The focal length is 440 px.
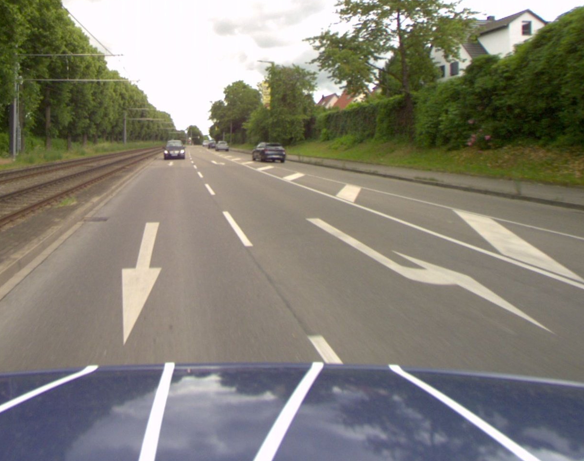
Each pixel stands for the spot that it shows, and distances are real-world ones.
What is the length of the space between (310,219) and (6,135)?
89.2ft

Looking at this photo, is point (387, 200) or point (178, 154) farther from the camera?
point (178, 154)

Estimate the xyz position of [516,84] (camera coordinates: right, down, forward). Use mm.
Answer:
(8432, -5889, 19497)

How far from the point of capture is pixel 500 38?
44.0 meters

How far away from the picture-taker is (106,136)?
218 feet

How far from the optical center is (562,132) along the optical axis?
62.0ft

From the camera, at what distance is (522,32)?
43.1m

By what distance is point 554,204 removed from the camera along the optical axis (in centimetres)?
1323

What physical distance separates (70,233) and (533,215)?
10207mm

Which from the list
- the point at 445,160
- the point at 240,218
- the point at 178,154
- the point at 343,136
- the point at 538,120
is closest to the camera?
the point at 240,218

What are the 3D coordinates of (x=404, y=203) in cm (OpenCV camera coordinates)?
(266, -79, 1251)

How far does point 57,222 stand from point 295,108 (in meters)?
43.3

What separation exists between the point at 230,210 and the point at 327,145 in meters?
33.4

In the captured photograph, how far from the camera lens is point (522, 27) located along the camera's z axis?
1694 inches

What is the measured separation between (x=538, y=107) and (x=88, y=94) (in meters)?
40.7

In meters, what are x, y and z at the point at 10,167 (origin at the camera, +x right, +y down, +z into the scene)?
(-16.00, -3.24, 21.88)

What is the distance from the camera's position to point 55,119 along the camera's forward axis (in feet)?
119

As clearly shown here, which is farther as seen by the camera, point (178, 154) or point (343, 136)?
point (343, 136)

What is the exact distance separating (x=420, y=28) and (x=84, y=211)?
79.7 feet

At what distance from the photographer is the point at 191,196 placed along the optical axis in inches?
486

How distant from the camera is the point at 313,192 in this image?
13957mm

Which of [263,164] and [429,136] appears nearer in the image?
[429,136]

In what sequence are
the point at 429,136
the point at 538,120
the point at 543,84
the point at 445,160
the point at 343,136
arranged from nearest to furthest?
1. the point at 543,84
2. the point at 538,120
3. the point at 445,160
4. the point at 429,136
5. the point at 343,136
